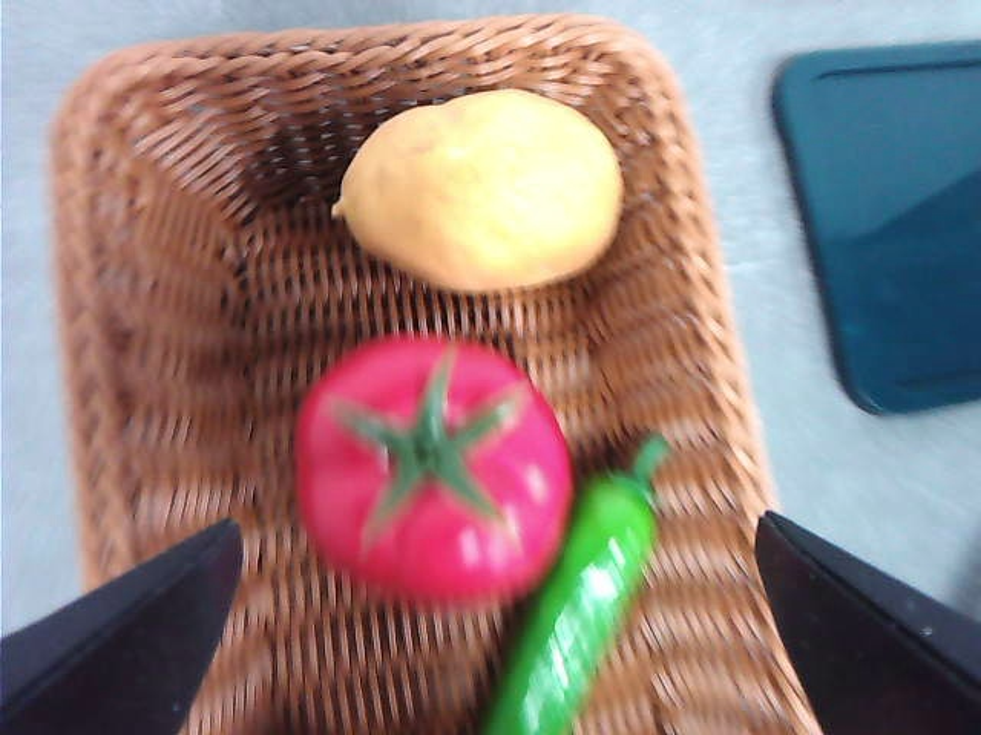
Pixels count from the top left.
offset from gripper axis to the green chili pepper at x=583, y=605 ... 25mm right / 80mm down
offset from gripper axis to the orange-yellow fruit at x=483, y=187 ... 7mm left / 49mm up
